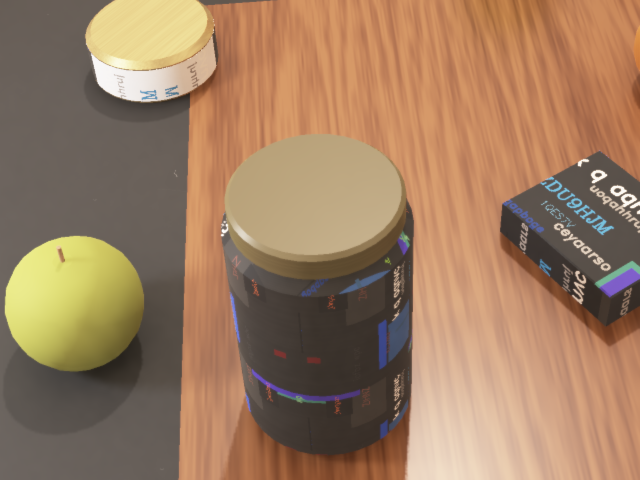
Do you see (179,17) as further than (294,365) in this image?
Yes

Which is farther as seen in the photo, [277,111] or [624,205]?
[277,111]

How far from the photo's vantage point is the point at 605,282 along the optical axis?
2.091 ft

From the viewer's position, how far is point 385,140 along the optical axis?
0.759 meters

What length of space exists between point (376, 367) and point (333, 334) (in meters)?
0.039

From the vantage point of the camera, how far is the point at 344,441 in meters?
0.586

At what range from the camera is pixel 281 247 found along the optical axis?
0.500 meters

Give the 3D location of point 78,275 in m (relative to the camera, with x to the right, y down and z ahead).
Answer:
(-0.121, 0.018, 0.605)

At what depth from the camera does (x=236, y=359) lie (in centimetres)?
64.5

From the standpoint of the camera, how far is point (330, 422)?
0.574 metres

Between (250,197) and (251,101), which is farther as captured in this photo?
(251,101)

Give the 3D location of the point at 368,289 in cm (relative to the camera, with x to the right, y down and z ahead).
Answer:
(2.1, 2.1, 51.3)

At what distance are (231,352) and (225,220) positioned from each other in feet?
0.427

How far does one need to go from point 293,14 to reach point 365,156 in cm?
34.3

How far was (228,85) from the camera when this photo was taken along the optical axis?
80.4 centimetres

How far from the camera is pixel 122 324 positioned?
615 millimetres

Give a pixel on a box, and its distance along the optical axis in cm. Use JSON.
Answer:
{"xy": [583, 234], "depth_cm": 66.2}

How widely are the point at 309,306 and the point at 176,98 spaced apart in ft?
1.051
